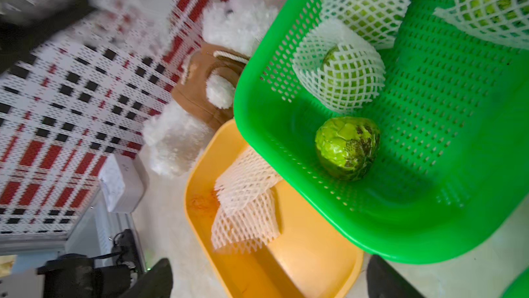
(1) From the camera's view, which side of the gripper is the green custard apple at (348,136) not on, right or left?
(1) right
(2) left
Solution: 2
(2) If the gripper moves left in the camera's view, relative to the green custard apple at (348,136) is it heading away from it or toward it?
(1) away from it
(2) toward it
Solution: 1
